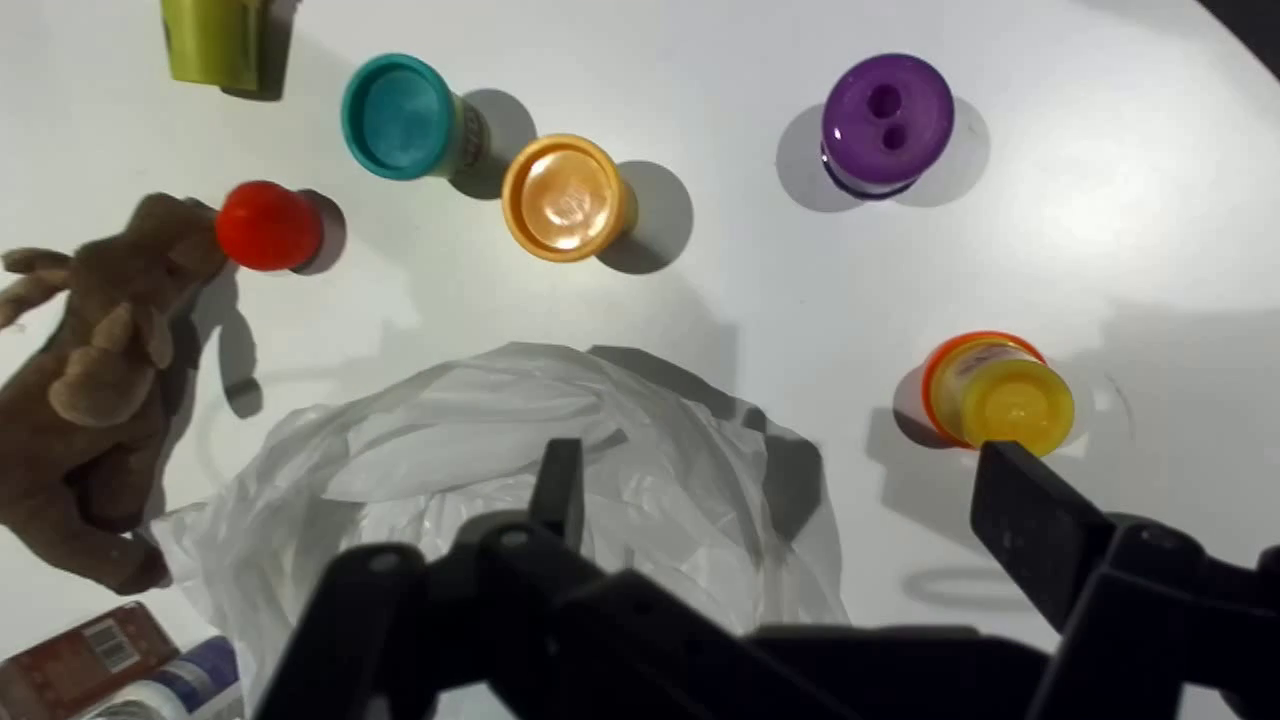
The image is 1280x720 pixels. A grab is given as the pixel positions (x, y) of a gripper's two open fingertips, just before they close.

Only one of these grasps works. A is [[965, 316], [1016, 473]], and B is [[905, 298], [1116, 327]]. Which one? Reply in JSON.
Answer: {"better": "A", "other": "slips"}

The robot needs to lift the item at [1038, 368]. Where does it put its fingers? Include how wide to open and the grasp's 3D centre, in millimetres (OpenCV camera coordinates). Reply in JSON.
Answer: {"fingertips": [[932, 449], [1050, 333]], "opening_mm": 60, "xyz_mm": [131, 11, 277]}

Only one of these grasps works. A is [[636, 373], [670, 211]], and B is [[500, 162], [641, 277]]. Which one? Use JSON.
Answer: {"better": "B", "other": "slips"}

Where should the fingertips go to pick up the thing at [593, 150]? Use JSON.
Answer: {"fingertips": [[566, 284], [598, 119]]}

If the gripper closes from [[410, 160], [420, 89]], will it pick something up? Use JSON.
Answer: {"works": false, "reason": "too_narrow"}

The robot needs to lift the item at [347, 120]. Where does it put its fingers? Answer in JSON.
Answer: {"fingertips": [[410, 206], [449, 46]]}

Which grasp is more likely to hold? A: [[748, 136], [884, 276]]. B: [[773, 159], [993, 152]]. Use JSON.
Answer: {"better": "B", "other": "slips"}

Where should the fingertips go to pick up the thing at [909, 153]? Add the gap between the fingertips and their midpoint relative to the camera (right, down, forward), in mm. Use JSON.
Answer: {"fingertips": [[801, 98], [960, 168]], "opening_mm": 67, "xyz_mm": [93, -91, 288]}

